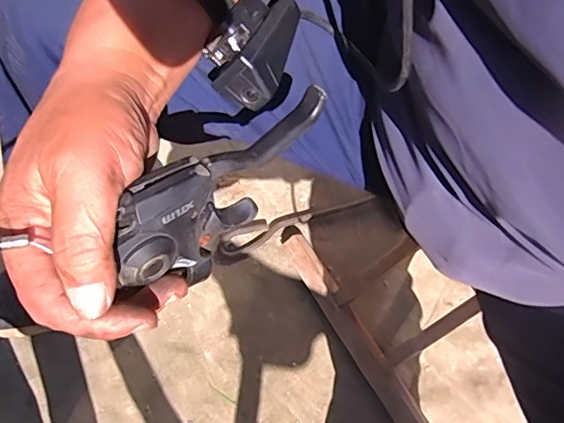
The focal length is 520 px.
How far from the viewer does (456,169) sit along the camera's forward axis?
28.3 cm

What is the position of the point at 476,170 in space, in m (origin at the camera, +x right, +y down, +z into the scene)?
(0.093, -0.020, 0.263)

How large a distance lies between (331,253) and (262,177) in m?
0.159

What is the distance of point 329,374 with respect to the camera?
2.281 feet

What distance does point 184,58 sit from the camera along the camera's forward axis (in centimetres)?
26.8

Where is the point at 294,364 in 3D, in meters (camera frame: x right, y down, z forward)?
(0.014, 0.201, 0.696)

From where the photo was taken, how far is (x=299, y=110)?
0.938ft

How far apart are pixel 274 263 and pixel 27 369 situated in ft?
1.169

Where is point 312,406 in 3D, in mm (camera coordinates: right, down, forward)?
(36, 246, 671)

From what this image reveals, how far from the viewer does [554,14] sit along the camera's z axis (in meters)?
0.171

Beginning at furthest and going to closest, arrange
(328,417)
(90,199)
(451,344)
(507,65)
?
1. (451,344)
2. (328,417)
3. (507,65)
4. (90,199)

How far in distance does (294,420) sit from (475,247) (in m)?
0.431

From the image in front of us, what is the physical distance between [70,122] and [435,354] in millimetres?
651

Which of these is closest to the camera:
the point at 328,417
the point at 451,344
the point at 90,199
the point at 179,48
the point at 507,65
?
the point at 90,199

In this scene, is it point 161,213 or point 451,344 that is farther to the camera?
point 451,344

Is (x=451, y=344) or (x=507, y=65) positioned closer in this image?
(x=507, y=65)

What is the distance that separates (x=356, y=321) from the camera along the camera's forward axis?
0.717 metres

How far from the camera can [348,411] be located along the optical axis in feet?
2.219

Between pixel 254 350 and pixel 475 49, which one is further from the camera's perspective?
pixel 254 350

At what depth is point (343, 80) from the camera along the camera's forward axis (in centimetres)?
38.1

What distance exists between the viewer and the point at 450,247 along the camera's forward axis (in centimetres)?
32.3

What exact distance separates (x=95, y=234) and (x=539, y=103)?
18.0 cm
